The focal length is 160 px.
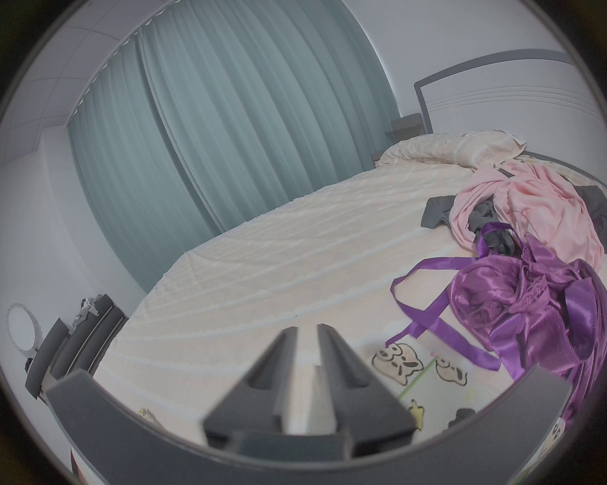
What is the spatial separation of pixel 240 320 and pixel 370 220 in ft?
1.201

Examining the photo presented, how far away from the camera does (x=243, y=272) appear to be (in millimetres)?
429

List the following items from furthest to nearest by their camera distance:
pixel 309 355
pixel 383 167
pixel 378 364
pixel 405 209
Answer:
1. pixel 383 167
2. pixel 405 209
3. pixel 309 355
4. pixel 378 364

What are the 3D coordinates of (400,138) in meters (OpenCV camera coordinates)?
(0.758, -0.814, 1.022)

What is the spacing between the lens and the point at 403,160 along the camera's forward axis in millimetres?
716

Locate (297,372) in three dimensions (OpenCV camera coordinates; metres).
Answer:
(-0.007, 0.152, 0.162)

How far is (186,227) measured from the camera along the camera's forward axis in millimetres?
1216

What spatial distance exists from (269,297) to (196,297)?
0.912ft

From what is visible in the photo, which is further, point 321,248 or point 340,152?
point 340,152

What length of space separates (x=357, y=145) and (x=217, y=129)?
1.046 meters

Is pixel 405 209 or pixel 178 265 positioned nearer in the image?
pixel 405 209

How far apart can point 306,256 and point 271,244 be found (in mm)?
184

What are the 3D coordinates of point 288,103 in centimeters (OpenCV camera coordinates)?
(-9.8, -95.4, 91.2)

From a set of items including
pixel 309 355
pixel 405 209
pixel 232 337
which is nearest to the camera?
pixel 309 355

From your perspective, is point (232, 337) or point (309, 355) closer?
point (309, 355)

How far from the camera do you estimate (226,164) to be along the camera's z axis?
1058 mm

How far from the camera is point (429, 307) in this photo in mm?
154

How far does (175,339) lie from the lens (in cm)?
28.5

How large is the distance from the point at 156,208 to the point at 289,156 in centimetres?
121.1

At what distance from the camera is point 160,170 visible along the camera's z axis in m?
0.983

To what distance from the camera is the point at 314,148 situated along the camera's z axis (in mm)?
1056

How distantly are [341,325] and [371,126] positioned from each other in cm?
147.0

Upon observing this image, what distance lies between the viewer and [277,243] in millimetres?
498
